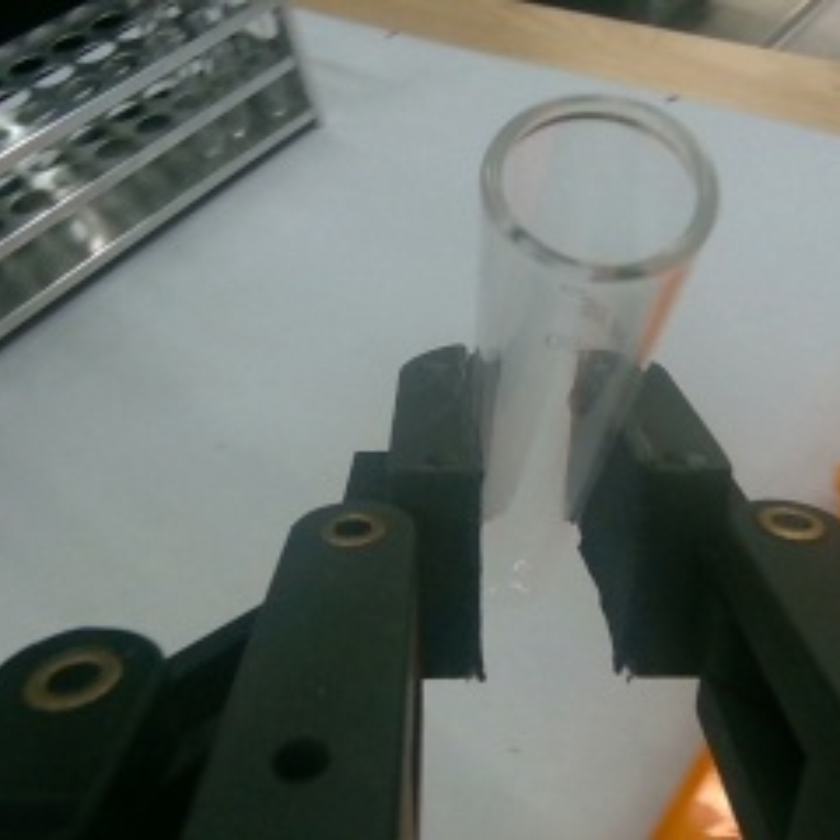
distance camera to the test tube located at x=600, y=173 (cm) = 7.2
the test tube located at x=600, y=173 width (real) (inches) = 0.7
